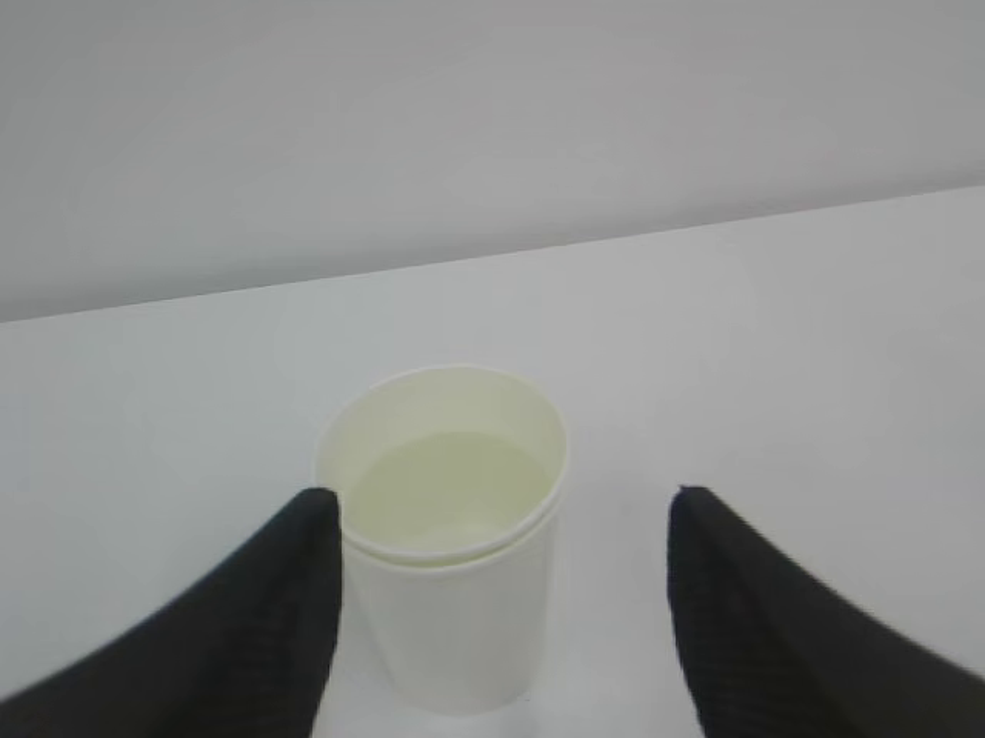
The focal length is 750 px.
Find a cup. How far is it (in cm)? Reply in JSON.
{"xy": [442, 465], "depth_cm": 23.8}
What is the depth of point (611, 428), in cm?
33.4
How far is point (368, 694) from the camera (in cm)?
23.9
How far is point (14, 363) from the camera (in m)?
0.408
